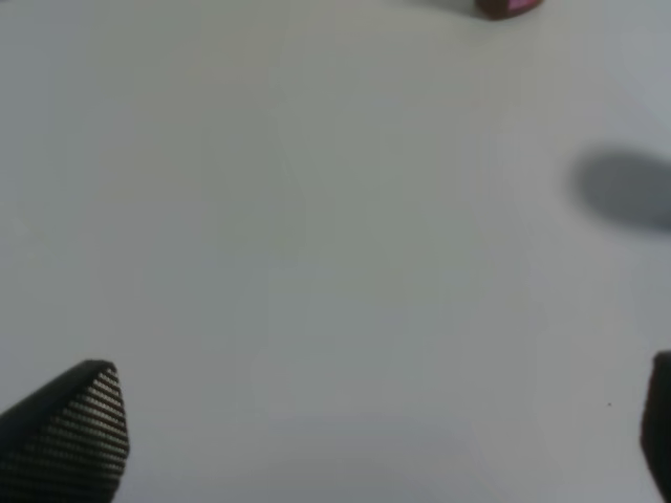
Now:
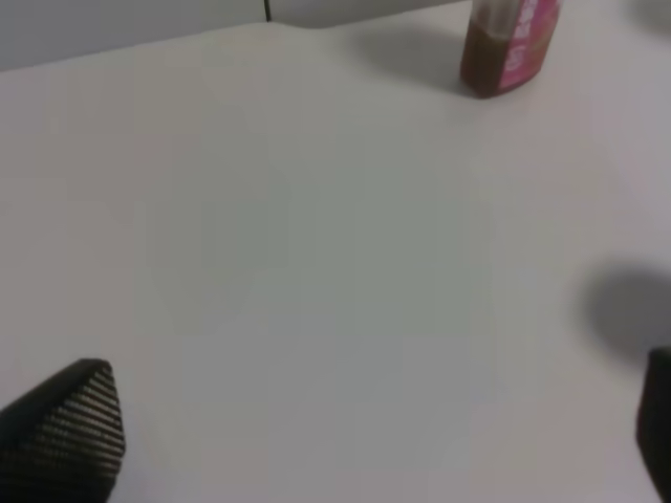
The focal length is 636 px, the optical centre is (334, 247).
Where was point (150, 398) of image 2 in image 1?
[200, 232]
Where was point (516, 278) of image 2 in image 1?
[512, 154]
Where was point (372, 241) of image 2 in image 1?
[389, 127]
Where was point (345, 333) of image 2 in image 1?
[364, 191]
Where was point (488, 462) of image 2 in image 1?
[481, 278]
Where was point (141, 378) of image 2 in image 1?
[192, 219]
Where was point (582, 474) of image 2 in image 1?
[561, 286]
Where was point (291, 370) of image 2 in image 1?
[318, 215]
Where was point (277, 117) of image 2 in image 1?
[308, 39]
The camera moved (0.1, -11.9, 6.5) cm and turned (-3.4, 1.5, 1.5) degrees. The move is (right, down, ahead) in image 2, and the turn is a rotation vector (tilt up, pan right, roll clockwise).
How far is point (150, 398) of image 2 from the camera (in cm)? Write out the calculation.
In image 1: (200, 232)
Lens distortion: small
With the camera's turn undone = (200, 232) rotated by (3.4, -1.5, -1.5) degrees = (181, 198)
Disparity in y = 198 - 398 = -200 px
Pixels from centre = 198 - 247 = -49 px
Depth = (focal length * move down - pixels from centre * move ahead) / disparity = (636 * (-11.9) - (-49) * 6.5) / (-200) = (-7568.4 - (-318.5)) / (-200) = -7249.9 / (-200) = 36.2 cm
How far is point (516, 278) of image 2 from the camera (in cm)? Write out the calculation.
In image 1: (512, 154)
Lens distortion: small
With the camera's turn undone = (512, 154) rotated by (3.4, -1.5, -1.5) degrees = (493, 111)
Disparity in y = 111 - 278 = -167 px
Pixels from centre = 111 - 247 = -136 px
Depth = (focal length * move down - pixels from centre * move ahead) / disparity = (636 * (-11.9) - (-136) * 6.5) / (-167) = (-7568.4 - (-884)) / (-167) = -6684.4 / (-167) = 40.0 cm
